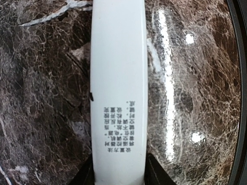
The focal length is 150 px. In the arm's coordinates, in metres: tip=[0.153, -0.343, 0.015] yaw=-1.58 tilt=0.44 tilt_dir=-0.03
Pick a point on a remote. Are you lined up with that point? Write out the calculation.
Remote: at (119, 65)
Spot straight below the gripper: (121, 160)
Error right in the image ≈ -0.001 m
Error up in the image ≈ 0.062 m
Image right, in the arm's axes = (cos(yaw), sin(yaw)) = (cos(-1.58), sin(-1.58)) = (-0.009, -1.000)
Image up, in the arm's axes = (-sin(yaw), cos(yaw)) = (1.000, -0.009)
Move = error right × image right + error up × image up = -0.001 × (-0.009, -1.000) + 0.062 × (1.000, -0.009) = (0.062, 0.000) m
Target = tip + move = (0.153, -0.343) + (0.062, 0.000) = (0.215, -0.343) m
Distance to move = √(0.062² + 0.000²) = 0.062 m
Lined up (within 0.02 m)? 0.062 ≥ 0.02, so no
